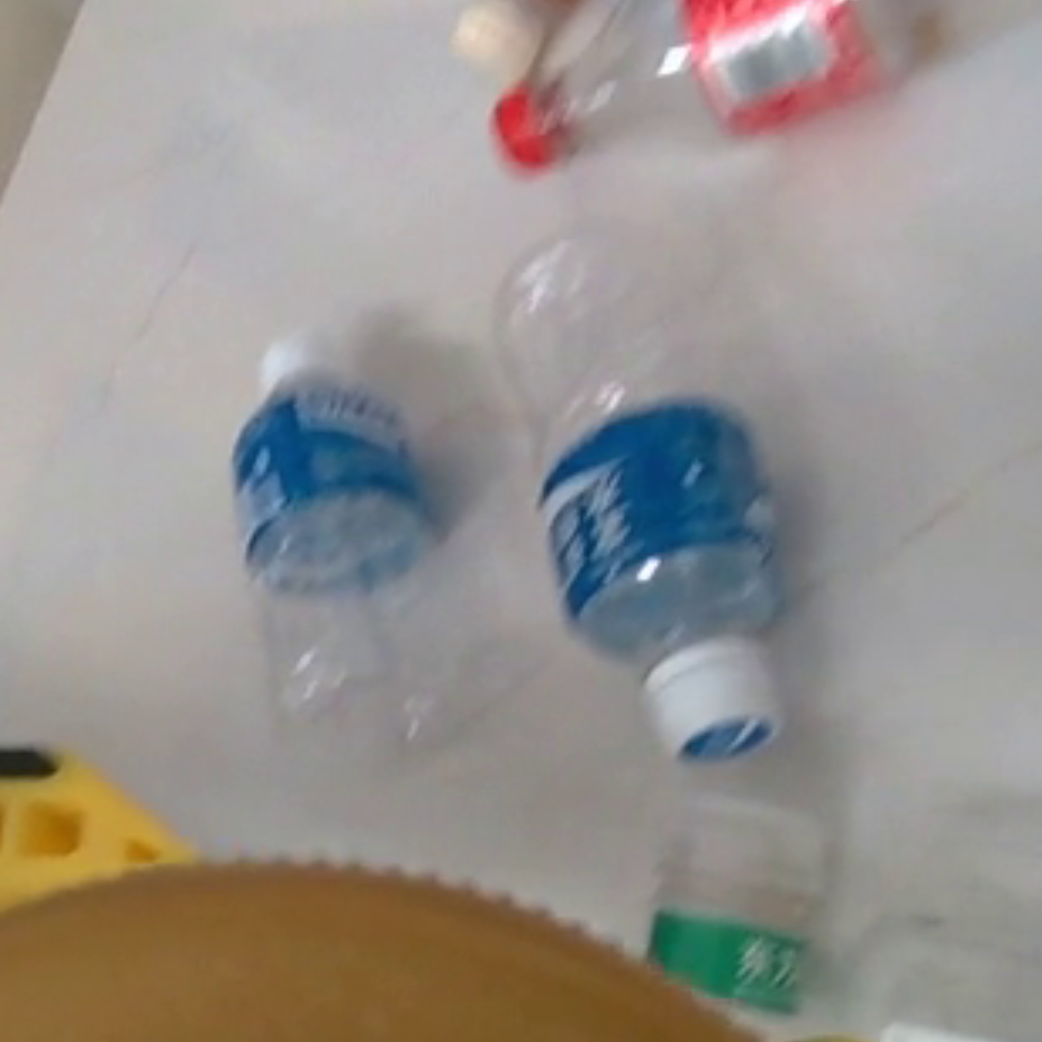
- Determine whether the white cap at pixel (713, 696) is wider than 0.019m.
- Yes.
